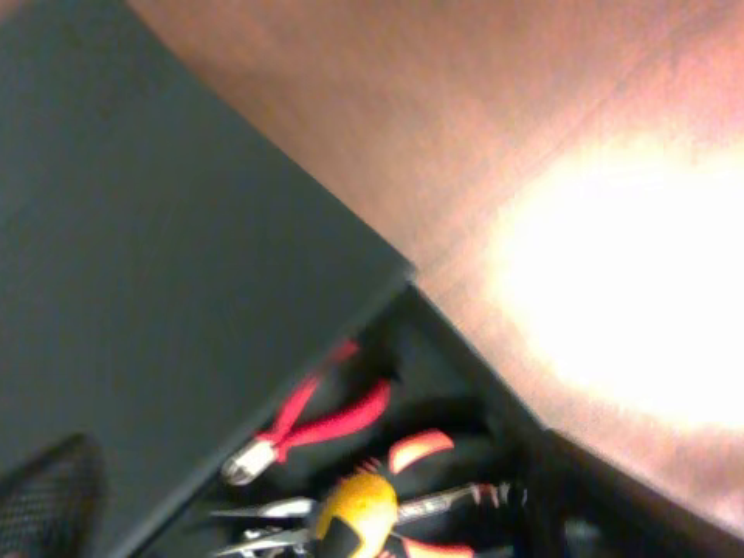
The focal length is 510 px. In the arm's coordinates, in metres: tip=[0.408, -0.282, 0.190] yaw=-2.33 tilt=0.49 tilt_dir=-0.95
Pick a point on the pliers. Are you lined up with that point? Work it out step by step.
Pliers: at (265, 450)
Going straight down, the gripper lands at: (286, 368)
Gap right in the picture ~ -0.008 m
Gap up in the picture ~ -0.056 m
Picture right, in the arm's axes = (cos(yaw), sin(yaw)) = (cos(-2.33), sin(-2.33)) = (-0.688, -0.725)
Picture up, in the arm's axes = (-sin(yaw), cos(yaw)) = (0.725, -0.688)
Move = gap right * picture right + gap up * picture up = -0.008 * (-0.688, -0.725) + (-0.056) * (0.725, -0.688) = (-0.035, 0.044) m
New position = tip + move = (0.408, -0.282) + (-0.035, 0.044) = (0.373, -0.238) m
Distance to move = sqrt((-0.035)**2 + 0.044**2) = 0.056 m
Lined up (within 0.02 m)? 0.056 >= 0.02, so no
